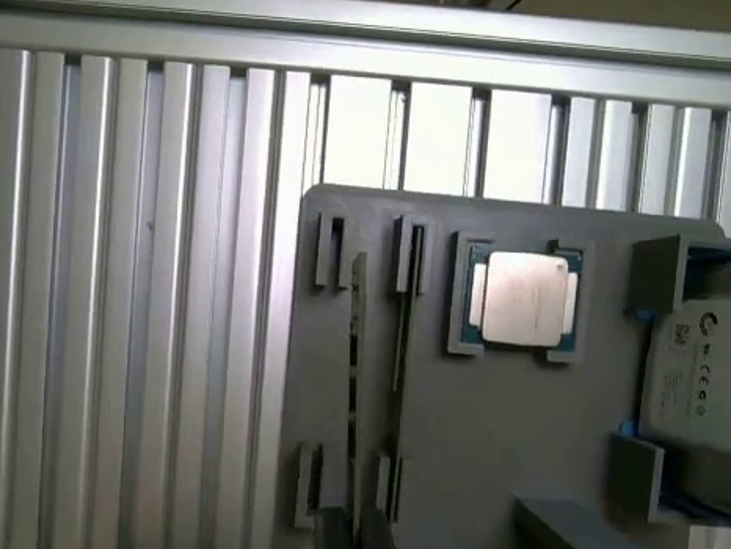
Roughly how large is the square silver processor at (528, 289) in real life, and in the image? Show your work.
Real size ≈ 4.3 cm
Opposite edges: (525, 346), (531, 253)
Size in the image = √((531 − 525)² + (346 − 253)²) = 93 px
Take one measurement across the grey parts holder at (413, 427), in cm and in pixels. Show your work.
Real size ≈ 17.2 cm
Opposite edges: (287, 377), (634, 408)
Size in the image = √((634 − 287)² + (408 − 377)²) = 348 px
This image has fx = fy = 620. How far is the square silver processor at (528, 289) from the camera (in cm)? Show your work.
Distance from the camera = focal length × real size / size in the image = 620 × 4.3 / 93 = 28.7 cm
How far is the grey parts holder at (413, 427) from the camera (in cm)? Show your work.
Distance from the camera = focal length × real size / size in the image = 620 × 17.2 / 348 = 30.6 cm
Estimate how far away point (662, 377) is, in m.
0.28
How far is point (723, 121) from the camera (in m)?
0.30
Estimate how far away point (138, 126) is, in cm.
29.9
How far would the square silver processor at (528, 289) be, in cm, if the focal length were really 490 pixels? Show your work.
Distance from the camera = focal length × real size / size in the image = 490 × 4.3 / 93 = 22.7 cm
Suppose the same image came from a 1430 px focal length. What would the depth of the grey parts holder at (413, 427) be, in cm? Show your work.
Distance from the camera = focal length × real size / size in the image = 1430 × 17.2 / 348 = 70.7 cm
